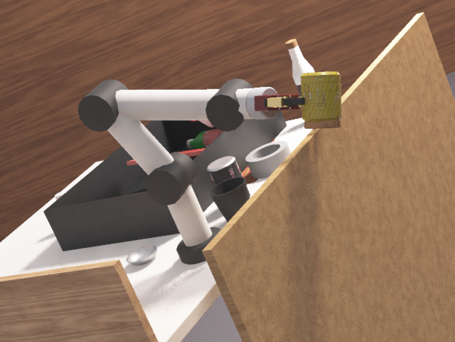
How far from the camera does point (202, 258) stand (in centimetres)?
246.6

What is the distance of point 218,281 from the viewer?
1.972 metres

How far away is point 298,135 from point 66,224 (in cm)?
66.4

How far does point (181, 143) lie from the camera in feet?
10.970

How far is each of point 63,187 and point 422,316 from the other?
10.494 ft

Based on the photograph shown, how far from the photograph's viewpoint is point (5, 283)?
2238 millimetres

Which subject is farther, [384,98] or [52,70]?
[52,70]

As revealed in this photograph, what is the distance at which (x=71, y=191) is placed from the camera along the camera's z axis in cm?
296.5

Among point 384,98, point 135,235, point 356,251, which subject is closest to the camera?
point 356,251

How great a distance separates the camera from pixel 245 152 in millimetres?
2955

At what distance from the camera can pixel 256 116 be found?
2.346 metres

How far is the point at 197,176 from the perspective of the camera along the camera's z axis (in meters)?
2.768

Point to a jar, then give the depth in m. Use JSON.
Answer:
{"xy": [321, 100], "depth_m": 2.209}

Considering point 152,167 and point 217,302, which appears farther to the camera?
point 217,302

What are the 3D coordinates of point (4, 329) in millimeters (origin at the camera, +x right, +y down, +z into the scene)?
(-458, 325, 2307)

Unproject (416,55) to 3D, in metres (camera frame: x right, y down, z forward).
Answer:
(0.467, -0.284, 2.776)

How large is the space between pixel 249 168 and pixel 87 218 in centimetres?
42.9

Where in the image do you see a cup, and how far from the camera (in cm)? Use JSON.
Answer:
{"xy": [229, 196], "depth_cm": 257.0}

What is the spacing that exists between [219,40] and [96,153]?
0.814 metres
